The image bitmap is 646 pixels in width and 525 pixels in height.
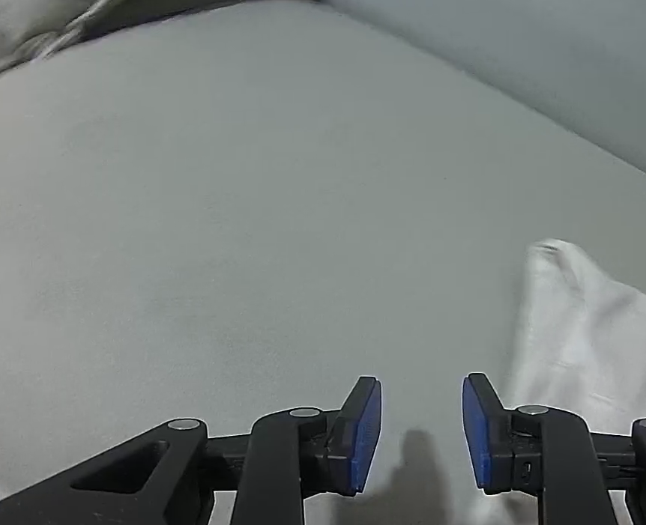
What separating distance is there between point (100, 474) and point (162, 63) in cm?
44.5

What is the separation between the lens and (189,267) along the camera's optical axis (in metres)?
0.300

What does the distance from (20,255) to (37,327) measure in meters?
0.050

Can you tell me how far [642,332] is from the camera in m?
0.356

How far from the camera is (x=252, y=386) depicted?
0.255m

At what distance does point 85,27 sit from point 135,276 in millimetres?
308

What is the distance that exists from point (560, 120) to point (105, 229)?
0.531m

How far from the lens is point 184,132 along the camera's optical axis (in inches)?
15.46

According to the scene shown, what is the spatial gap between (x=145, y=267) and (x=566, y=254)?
0.994 ft

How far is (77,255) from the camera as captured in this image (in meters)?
0.285

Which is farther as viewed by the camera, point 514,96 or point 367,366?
point 514,96

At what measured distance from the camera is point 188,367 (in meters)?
0.255

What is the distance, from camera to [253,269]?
0.311 m

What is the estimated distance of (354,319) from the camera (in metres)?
0.301

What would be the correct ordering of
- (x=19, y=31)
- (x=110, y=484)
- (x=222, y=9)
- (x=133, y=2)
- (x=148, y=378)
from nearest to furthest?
(x=110, y=484) < (x=148, y=378) < (x=19, y=31) < (x=133, y=2) < (x=222, y=9)

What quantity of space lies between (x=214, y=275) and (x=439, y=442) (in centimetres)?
14.6

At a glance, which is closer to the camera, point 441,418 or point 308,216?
point 441,418

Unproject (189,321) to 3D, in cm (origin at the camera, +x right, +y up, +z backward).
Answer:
(-6.8, -2.9, -27.4)

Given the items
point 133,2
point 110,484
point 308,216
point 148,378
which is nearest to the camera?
point 110,484

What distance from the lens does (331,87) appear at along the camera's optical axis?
504 mm

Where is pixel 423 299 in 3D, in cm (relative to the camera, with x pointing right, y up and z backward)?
(6.0, -2.2, -32.6)

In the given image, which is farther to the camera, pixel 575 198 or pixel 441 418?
pixel 575 198

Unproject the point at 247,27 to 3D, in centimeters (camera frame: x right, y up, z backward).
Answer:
(-9.0, 25.2, -56.4)
